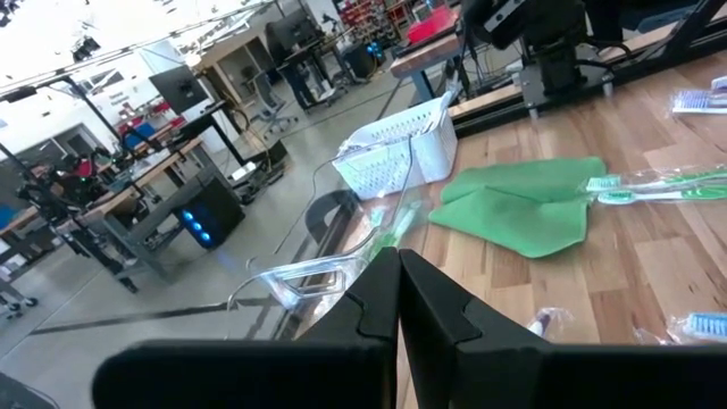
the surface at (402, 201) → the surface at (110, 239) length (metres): 3.26
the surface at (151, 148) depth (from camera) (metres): 3.60
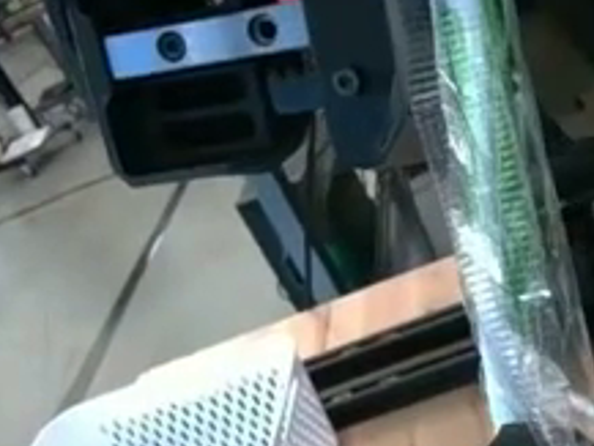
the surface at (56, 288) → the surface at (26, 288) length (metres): 0.24
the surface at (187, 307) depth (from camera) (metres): 3.23
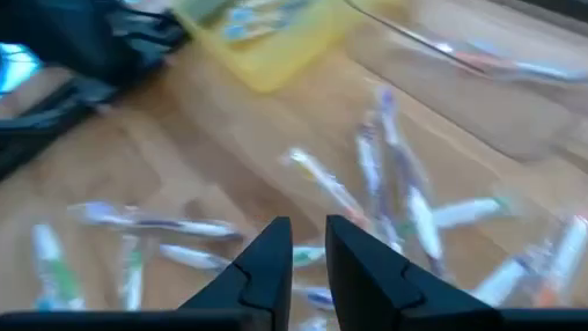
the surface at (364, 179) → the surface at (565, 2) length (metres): 0.26
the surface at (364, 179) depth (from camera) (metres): 0.33
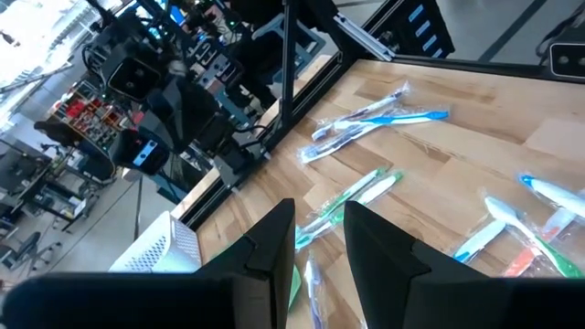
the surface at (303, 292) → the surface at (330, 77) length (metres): 0.48
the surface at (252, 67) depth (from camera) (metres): 1.93
